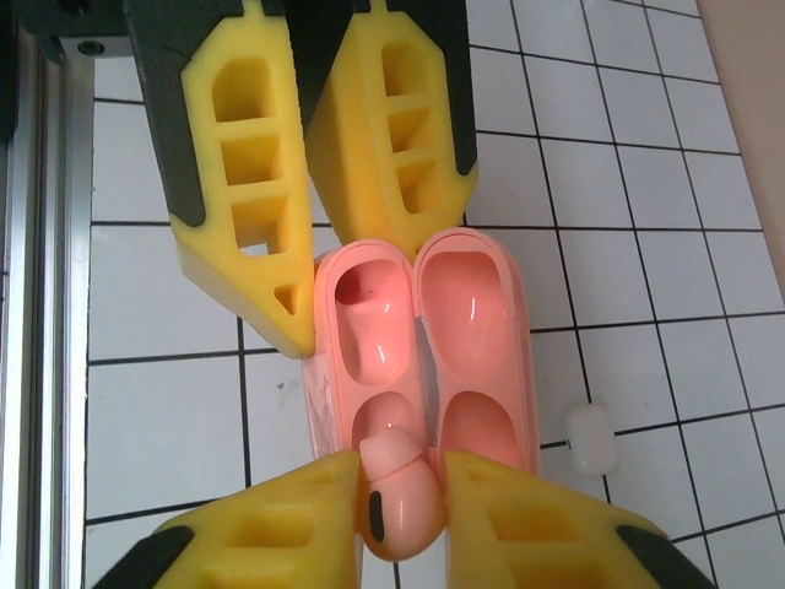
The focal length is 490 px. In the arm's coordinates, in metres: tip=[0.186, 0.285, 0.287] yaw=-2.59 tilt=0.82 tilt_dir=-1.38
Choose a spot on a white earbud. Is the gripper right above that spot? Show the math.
White earbud: at (589, 438)
Where the gripper would land: (402, 478)
Gap right in the image ≈ 0.266 m
Gap up in the image ≈ 0.007 m
Image right, in the arm's axes = (cos(yaw), sin(yaw)) = (cos(-2.59), sin(-2.59)) = (-0.852, -0.524)
Image up, in the arm's axes = (-sin(yaw), cos(yaw)) = (0.524, -0.852)
Move = gap right * image right + gap up * image up = 0.266 * (-0.852, -0.524) + 0.007 * (0.524, -0.852) = (-0.223, -0.145) m
Goal = tip + move = (0.186, 0.285) + (-0.223, -0.145) = (-0.037, 0.140) m
Distance to move = sqrt((-0.223)^2 + (-0.145)^2) = 0.266 m
Lined up (within 0.02 m)? 0.266 >= 0.02, so no
